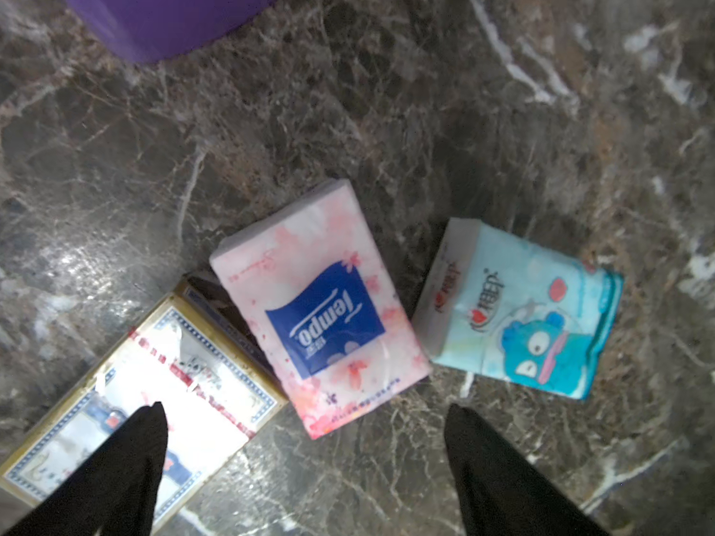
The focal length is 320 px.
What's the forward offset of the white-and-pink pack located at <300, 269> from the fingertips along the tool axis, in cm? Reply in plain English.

Depth-wise, along the approach, the white-and-pink pack located at <300, 269> lies in front of the fingers by 2.6 cm.

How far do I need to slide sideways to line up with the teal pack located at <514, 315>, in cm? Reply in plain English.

Compared with the fingertips, the teal pack located at <514, 315> sits off to the side by 7.4 cm to the right.

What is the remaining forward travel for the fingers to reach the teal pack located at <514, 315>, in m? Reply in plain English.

To be level with the teal pack located at <514, 315>, the gripper must still advance 0.032 m.

